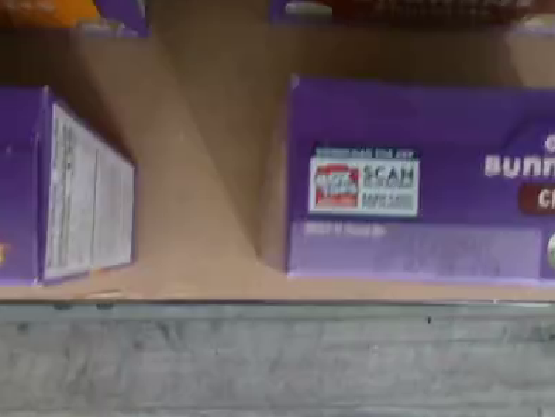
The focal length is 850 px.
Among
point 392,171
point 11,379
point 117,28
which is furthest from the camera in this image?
point 11,379

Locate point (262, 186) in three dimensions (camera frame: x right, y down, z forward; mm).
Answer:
(-7, -10, 395)

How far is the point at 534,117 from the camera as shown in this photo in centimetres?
19.7

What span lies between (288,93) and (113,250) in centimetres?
13.7

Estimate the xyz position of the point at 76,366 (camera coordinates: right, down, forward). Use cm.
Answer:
(-10.8, 8.6, 45.5)

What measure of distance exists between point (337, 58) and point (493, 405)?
0.21 m

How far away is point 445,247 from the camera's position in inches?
7.71

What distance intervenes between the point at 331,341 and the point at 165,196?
0.437 ft

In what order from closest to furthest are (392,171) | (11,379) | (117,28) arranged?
(392,171) → (117,28) → (11,379)

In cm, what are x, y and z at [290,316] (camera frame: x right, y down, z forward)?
(0.7, 5.9, 46.3)

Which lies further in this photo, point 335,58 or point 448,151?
point 335,58

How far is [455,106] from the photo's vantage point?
197 millimetres

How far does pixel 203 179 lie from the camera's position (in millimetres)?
394

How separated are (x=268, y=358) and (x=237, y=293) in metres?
0.08

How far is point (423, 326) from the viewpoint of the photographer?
0.47 metres

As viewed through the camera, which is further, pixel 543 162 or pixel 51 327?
pixel 51 327

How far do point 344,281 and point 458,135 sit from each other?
20.6 cm

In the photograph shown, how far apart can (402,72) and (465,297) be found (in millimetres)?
109

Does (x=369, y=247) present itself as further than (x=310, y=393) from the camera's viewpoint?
No

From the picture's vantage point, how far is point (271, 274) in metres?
0.40

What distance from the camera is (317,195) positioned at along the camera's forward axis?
19.5 centimetres

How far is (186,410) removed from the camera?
458 mm

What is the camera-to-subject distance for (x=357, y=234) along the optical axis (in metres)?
0.20
